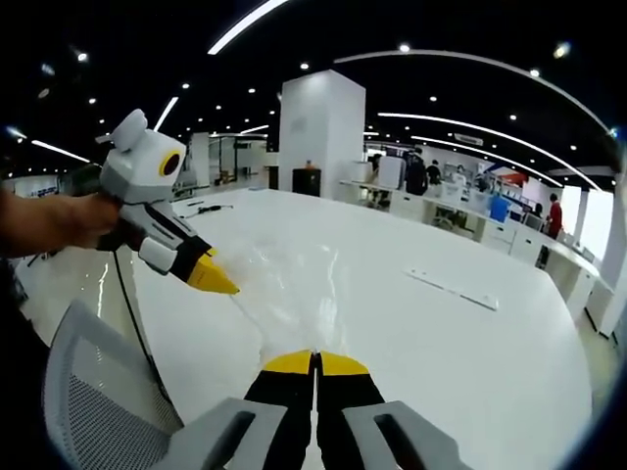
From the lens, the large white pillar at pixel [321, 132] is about 238 centimeters away.
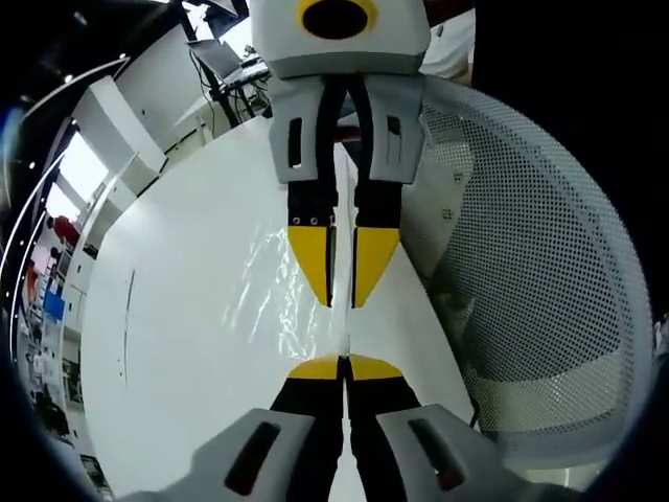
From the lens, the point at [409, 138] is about 9 centimeters away.
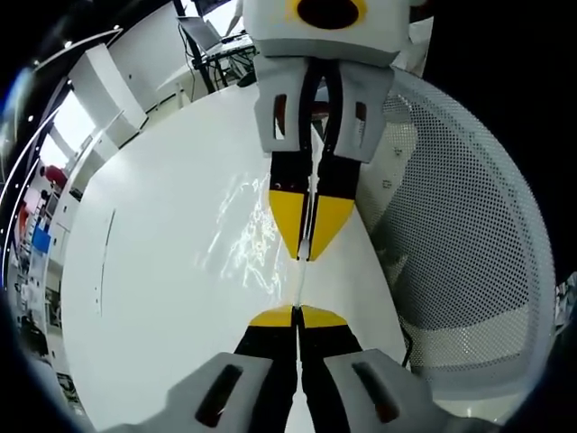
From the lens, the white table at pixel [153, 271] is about 25 centimeters away.
